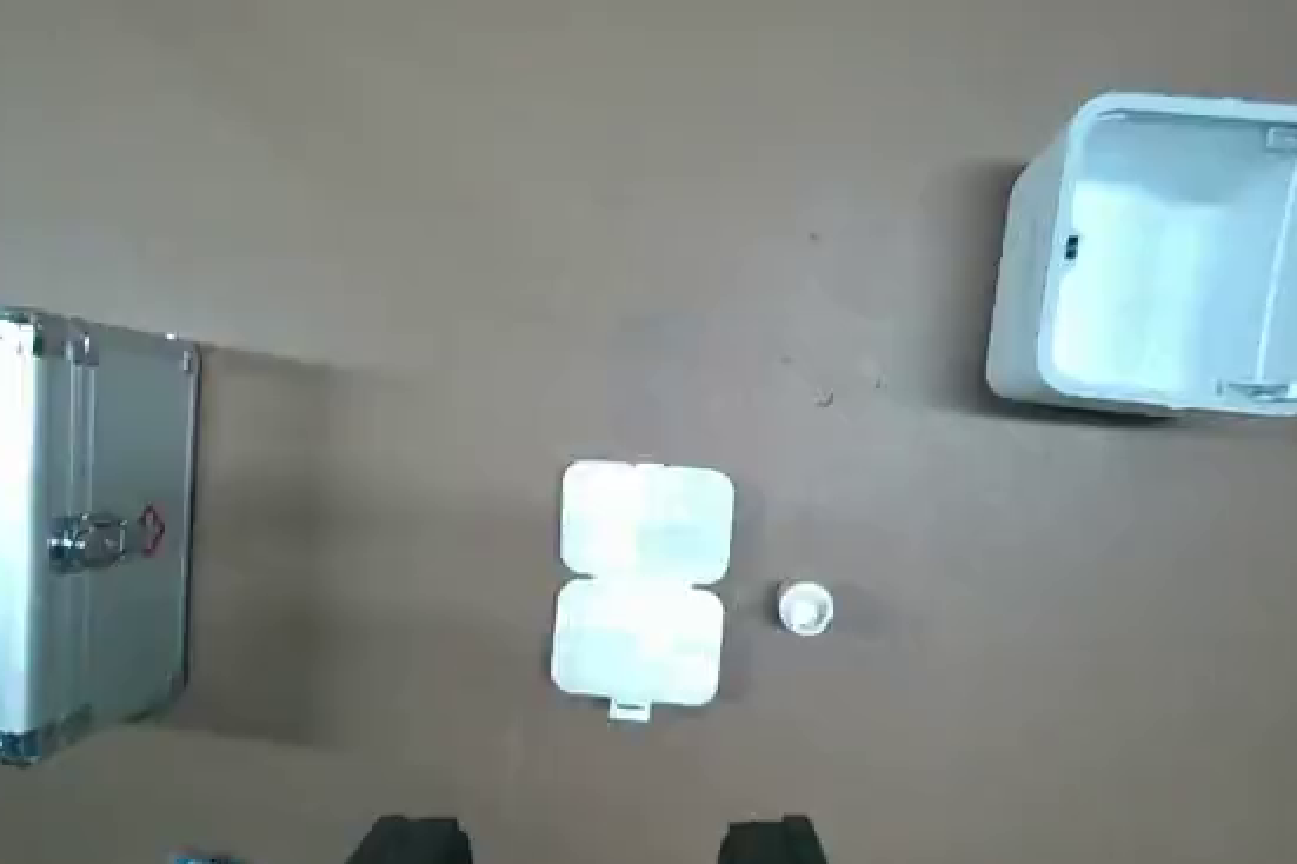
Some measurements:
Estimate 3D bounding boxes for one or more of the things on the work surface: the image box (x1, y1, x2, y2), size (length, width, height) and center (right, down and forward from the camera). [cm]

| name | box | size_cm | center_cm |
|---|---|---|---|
| white plastic box | [551, 459, 734, 723] | [16.4, 11.0, 2.5] | [-0.4, 10.3, 59.3] |

